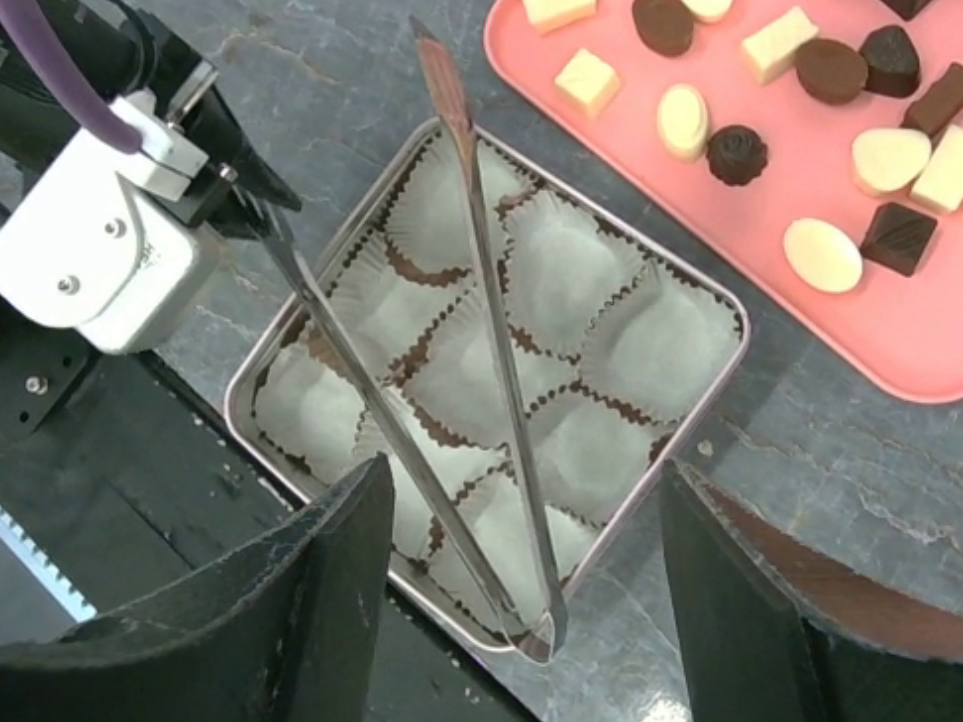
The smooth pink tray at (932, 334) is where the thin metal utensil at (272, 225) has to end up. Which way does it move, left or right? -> right
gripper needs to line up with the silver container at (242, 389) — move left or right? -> left
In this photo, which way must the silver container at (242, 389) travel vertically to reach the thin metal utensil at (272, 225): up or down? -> up
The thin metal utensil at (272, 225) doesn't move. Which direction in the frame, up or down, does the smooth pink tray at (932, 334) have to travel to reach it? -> up
